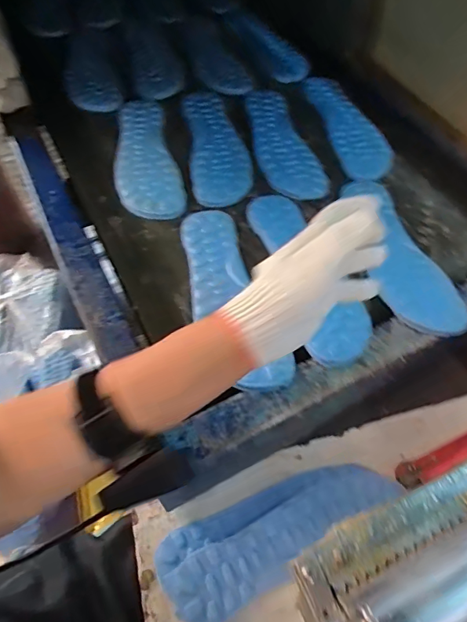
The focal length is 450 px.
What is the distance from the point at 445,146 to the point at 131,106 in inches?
18.70

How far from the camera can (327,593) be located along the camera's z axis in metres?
0.260

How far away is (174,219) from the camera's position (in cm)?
58.6

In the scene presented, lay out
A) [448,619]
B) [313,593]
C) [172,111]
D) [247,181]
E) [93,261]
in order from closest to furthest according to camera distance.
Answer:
[448,619]
[313,593]
[93,261]
[247,181]
[172,111]

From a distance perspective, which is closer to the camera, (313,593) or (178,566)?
(313,593)

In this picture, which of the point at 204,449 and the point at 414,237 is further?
the point at 414,237

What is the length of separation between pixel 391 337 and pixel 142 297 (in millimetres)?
274

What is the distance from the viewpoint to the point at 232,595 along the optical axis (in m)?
0.422

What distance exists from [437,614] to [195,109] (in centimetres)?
68.9

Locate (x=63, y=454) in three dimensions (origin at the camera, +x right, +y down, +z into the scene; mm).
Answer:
(-119, 102, 332)

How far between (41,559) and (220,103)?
0.641 m

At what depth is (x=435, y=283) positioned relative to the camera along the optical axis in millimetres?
515

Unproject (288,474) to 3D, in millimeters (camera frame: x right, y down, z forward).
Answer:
(63, 185, 506)

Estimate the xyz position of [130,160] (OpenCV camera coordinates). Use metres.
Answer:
(-0.138, -0.205, 0.638)

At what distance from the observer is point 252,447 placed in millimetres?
441

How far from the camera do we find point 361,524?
0.940ft

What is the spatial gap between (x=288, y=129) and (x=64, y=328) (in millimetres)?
694

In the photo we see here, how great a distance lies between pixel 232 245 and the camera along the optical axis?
55.2 cm

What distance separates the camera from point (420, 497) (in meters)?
0.295

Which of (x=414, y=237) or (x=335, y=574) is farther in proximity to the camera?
(x=414, y=237)

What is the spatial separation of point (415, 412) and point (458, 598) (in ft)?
1.110

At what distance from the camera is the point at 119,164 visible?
2.071 feet

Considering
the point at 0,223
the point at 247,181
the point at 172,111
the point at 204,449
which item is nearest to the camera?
the point at 204,449
